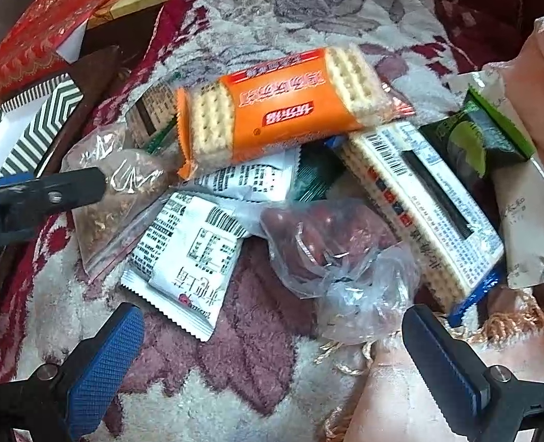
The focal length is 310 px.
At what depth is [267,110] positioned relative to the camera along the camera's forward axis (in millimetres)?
154

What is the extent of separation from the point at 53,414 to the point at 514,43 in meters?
0.472

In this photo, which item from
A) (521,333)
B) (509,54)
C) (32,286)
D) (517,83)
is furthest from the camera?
(509,54)

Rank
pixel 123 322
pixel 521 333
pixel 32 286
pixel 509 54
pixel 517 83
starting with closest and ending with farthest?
1. pixel 123 322
2. pixel 521 333
3. pixel 517 83
4. pixel 32 286
5. pixel 509 54

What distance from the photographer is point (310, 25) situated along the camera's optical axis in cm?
29.2

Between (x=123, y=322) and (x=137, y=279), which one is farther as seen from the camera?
(x=137, y=279)

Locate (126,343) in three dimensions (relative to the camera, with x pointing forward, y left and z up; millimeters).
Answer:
(93, 50, -42)

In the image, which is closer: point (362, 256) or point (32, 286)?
point (362, 256)

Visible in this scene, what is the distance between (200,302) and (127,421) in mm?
87

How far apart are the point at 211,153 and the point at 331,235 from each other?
0.243 ft

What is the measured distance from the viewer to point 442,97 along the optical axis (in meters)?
0.223

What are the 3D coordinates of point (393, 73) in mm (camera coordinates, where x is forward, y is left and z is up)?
(240, -107, 130)

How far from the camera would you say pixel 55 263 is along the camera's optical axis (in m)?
0.206

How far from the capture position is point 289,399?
13.7cm

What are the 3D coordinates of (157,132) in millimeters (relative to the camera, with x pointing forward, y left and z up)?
(208, 82, 64)

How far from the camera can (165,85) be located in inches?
8.44

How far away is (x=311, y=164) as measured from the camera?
0.184m

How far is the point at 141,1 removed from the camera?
1.498 ft

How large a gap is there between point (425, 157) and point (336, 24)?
0.215 metres

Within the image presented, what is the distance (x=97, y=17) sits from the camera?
1.607 feet

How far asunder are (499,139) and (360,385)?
161 mm

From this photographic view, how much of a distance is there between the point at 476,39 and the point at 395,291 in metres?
0.336

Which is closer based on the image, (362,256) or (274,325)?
(362,256)
